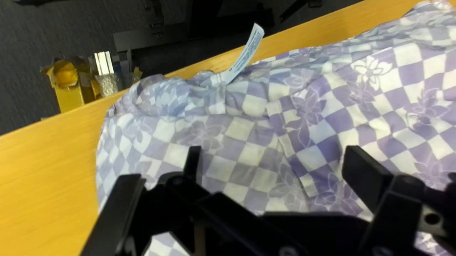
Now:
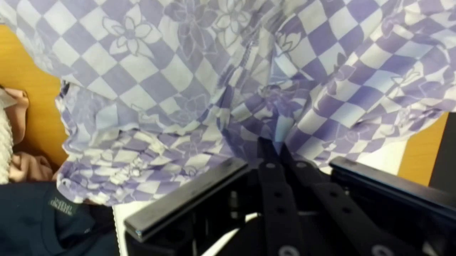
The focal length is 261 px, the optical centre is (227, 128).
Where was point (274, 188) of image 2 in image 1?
on the gripper
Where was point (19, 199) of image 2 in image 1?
out of view
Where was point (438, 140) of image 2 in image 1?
out of view
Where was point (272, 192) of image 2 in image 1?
on the gripper
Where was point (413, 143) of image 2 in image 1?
out of view
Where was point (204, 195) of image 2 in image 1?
on the gripper
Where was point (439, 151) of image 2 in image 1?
out of view
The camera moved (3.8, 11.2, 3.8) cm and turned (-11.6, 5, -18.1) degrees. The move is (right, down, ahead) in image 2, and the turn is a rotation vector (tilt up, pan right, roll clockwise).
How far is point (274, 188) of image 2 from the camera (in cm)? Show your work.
In image 1: it moves with the camera, so can't triangulate
Depth by eye ≈ 9.9 cm
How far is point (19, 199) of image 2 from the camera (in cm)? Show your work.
In image 1: out of view, so can't triangulate
Depth by eye ≈ 27.2 cm
